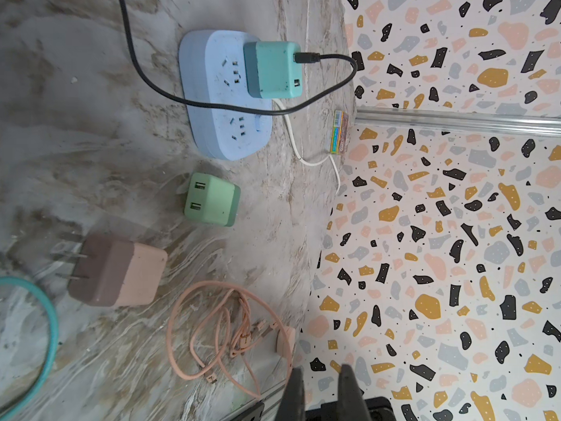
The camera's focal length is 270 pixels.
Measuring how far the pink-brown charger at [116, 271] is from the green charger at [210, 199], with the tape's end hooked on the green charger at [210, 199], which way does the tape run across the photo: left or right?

Left.

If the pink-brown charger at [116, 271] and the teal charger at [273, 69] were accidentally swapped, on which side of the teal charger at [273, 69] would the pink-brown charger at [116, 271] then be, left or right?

Right.

